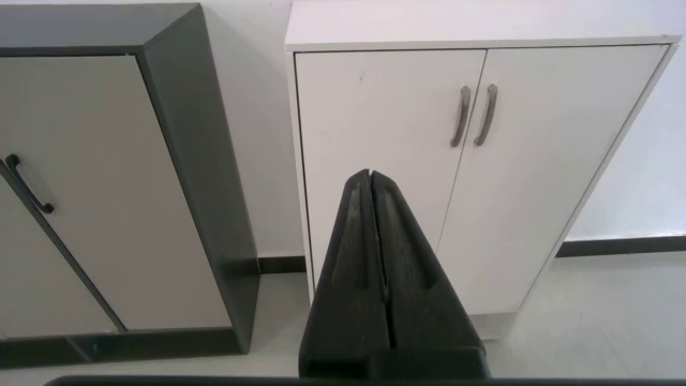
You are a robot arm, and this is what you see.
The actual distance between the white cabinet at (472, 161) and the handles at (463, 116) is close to 9.0 cm.
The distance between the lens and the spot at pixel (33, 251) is 64.8 cm.
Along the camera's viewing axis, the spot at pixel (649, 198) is 108.5 cm out.
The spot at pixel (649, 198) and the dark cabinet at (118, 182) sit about 140.6 cm from each other.
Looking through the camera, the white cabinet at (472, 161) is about 56.1 cm away.
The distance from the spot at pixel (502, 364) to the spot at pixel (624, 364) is 32.1 cm.
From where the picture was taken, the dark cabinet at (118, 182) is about 55.3 cm away.
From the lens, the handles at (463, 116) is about 50.0 cm away.
